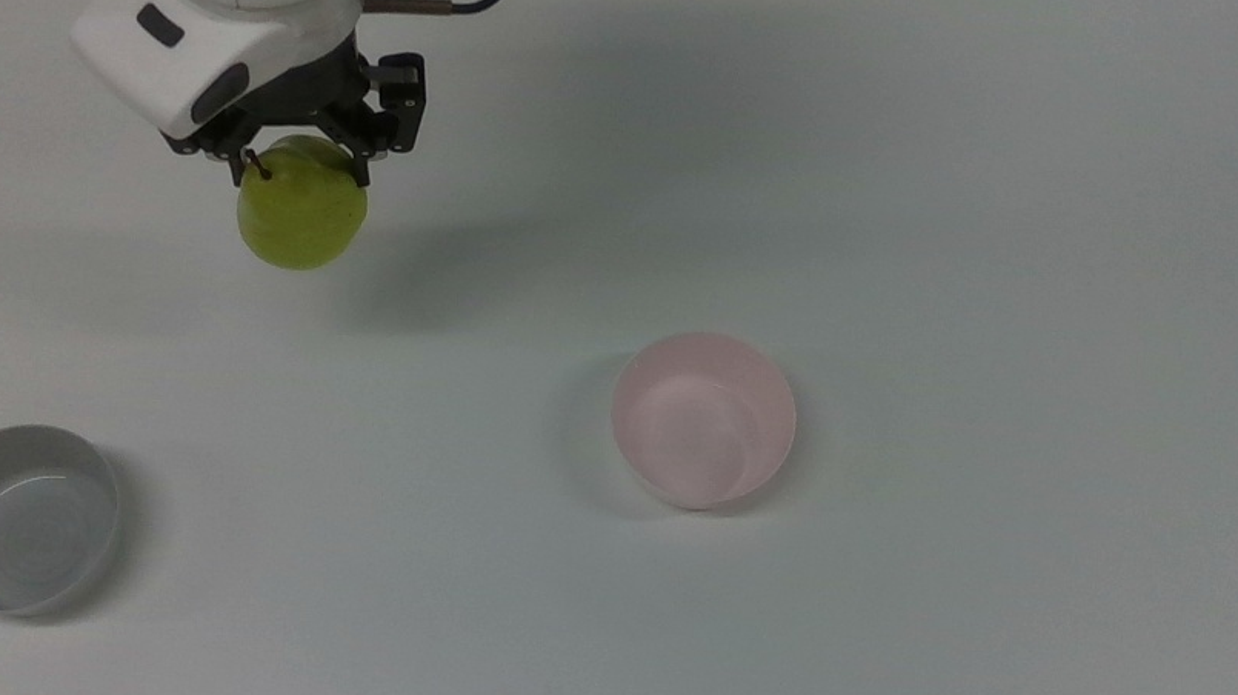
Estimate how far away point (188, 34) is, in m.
0.573
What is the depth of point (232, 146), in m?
0.734
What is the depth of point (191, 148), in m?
0.733
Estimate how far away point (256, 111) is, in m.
0.658
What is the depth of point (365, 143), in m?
0.743
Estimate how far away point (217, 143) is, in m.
0.731
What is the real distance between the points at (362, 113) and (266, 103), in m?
0.105
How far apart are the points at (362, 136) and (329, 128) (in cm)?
2.5
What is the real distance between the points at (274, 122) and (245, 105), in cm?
6.3
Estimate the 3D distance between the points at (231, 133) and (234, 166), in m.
0.050
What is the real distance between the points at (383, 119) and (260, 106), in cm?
10.6
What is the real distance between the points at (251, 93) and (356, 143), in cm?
10.5
